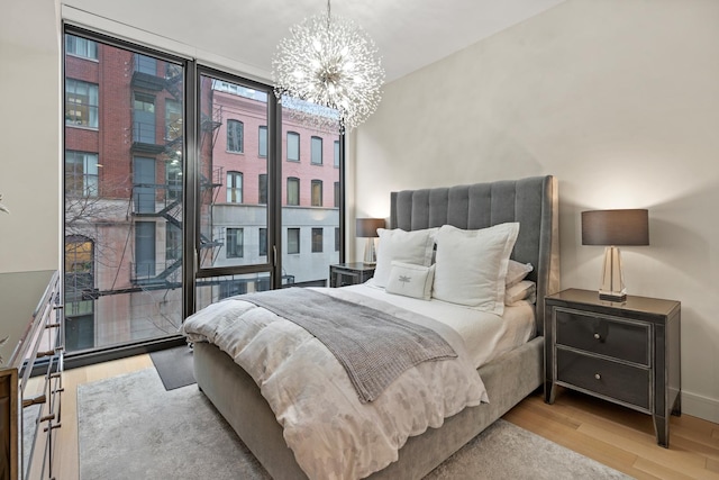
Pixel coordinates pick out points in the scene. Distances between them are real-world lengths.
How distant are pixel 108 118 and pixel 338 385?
328cm

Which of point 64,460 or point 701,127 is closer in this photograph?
point 64,460

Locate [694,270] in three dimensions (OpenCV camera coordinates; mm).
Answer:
(2143, 194, 2197)

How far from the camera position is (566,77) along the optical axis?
2.73 m

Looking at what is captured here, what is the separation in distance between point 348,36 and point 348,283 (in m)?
2.48

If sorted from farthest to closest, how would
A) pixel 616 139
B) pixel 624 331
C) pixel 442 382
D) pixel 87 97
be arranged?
1. pixel 87 97
2. pixel 616 139
3. pixel 624 331
4. pixel 442 382

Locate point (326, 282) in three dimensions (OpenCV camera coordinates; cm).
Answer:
(-45, 58, 471)

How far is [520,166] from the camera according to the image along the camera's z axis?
3.03 metres

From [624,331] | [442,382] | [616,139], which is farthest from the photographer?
[616,139]

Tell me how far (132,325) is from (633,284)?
424 centimetres

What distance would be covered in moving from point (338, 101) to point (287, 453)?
221 cm

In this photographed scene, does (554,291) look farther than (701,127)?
Yes

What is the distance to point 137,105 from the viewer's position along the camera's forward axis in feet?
10.8

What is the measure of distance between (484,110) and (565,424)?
2635mm

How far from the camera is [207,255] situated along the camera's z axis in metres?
3.67

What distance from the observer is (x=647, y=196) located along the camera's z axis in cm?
236

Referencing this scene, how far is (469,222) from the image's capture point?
10.4 ft

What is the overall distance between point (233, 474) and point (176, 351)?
2.02m

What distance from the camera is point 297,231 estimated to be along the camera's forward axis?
4391mm

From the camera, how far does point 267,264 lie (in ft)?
13.5

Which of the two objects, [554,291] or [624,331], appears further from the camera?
[554,291]

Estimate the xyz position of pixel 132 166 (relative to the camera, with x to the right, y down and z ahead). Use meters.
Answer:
(-2.15, -0.69, 3.25)

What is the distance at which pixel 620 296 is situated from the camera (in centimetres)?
225
